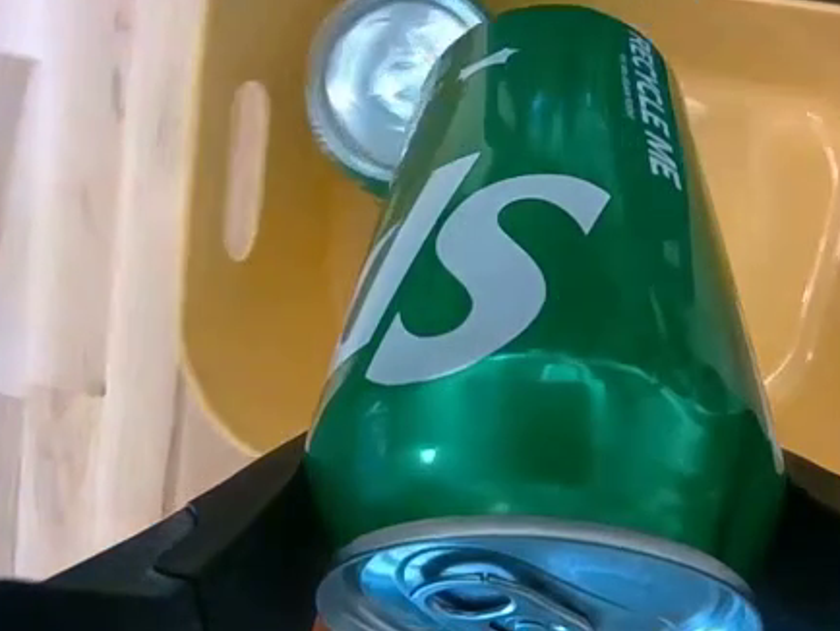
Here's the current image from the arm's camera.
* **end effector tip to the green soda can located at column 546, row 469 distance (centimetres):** 4
